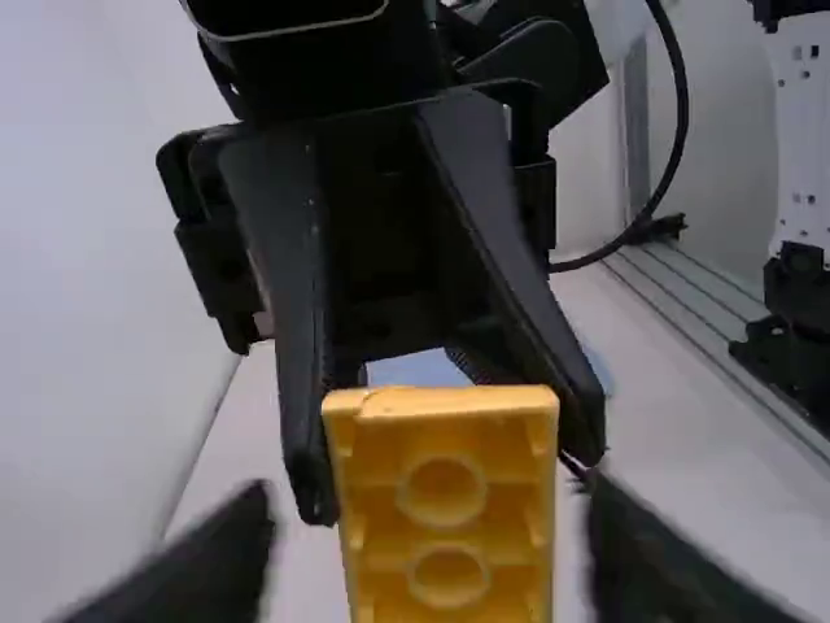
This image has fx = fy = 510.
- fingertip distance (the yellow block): 0.026 m.
